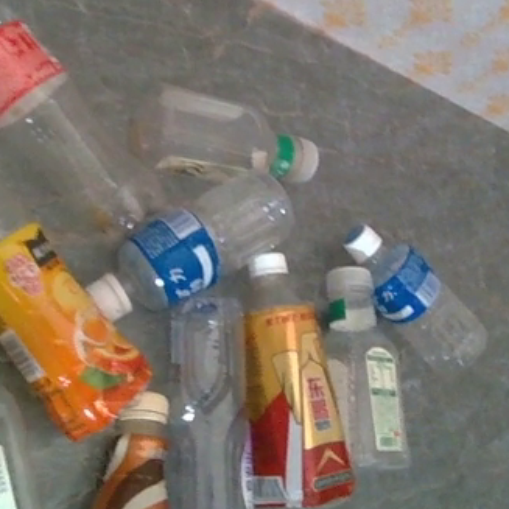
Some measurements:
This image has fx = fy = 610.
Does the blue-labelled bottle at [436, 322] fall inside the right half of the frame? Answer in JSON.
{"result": "yes"}
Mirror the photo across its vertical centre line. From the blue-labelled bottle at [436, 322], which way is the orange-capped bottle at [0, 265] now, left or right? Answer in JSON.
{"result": "right"}
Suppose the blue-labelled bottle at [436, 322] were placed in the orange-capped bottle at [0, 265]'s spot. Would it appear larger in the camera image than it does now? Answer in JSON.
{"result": "yes"}
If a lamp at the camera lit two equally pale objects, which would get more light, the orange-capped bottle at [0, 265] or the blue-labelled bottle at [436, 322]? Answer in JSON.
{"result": "the orange-capped bottle"}
